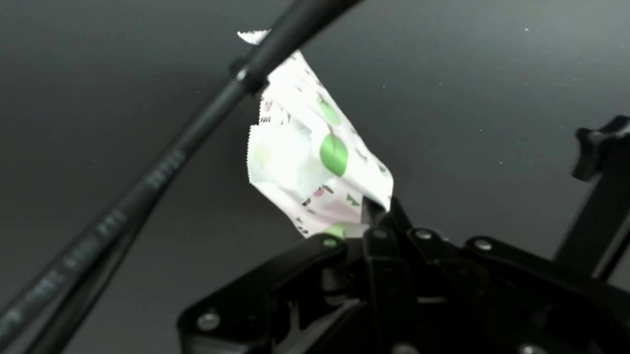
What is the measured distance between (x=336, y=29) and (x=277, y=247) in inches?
9.26

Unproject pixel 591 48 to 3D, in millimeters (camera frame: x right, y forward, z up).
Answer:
(321, 423, 152)

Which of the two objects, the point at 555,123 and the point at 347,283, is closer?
the point at 347,283

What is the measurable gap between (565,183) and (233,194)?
437 mm

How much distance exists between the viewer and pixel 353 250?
0.414 ft

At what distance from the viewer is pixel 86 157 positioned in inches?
12.70

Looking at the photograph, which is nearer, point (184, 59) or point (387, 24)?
point (184, 59)

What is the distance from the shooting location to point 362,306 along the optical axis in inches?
3.84

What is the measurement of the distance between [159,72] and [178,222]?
5.75 inches

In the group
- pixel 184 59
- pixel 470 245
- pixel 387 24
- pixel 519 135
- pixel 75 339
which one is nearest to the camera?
pixel 470 245

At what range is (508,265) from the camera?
0.363 feet

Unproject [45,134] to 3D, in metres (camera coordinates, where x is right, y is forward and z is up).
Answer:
(-0.232, 0.309, 0.037)

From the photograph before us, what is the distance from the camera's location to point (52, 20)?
28.3 cm

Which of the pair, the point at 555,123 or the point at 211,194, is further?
the point at 555,123

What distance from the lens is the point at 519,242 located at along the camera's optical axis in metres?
0.51

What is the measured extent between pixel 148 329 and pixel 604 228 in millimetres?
420

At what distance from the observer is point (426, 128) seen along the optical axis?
402 millimetres

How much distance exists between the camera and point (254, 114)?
34.4cm

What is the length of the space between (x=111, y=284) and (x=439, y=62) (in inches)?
16.10

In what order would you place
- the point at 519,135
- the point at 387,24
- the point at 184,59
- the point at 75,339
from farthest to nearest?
1. the point at 519,135
2. the point at 75,339
3. the point at 387,24
4. the point at 184,59

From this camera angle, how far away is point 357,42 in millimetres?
348

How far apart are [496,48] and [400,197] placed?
192mm

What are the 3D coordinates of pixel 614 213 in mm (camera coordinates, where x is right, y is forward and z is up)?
(163, 199, -19)
